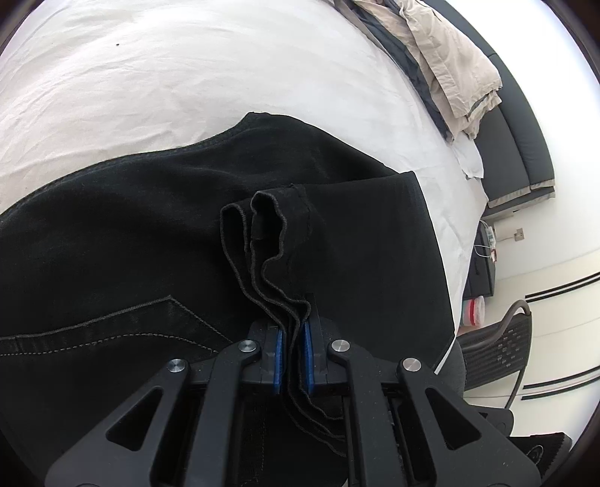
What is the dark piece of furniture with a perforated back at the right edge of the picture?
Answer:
A chair
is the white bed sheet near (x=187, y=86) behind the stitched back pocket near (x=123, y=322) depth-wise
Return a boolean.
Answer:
True
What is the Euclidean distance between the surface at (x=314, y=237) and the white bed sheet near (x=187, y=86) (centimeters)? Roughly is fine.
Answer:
Around 15 centimeters.
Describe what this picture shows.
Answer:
A gripper with two black jaws is pinching a fold of black fabric on a bed with a white sheet, with other clothes piled near the headboard.
